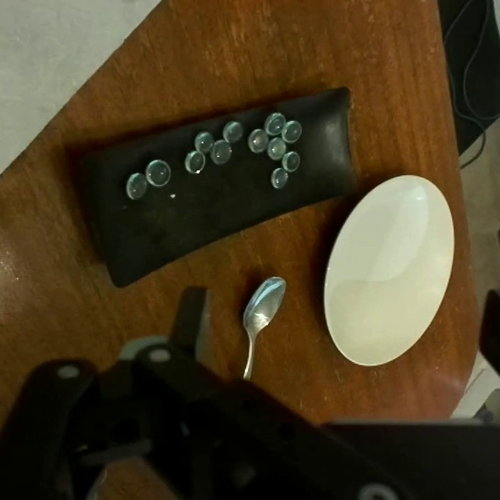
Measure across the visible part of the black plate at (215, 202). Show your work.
Real size: about 10.0 cm
Edge pixels: (203, 120), (243, 229)
Size in the image = sqrt((243 - 203)^2 + (229 - 120)^2) = 116 px
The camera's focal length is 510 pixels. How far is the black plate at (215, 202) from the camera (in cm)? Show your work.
Distance = focal length * real size / size in the image = 510 * 10.0 / 116 = 44.0 cm
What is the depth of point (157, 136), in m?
0.382
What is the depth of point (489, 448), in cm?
9.0
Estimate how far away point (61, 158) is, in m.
0.361
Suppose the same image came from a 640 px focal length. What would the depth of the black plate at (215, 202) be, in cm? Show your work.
Distance = focal length * real size / size in the image = 640 * 10.0 / 116 = 55.2 cm
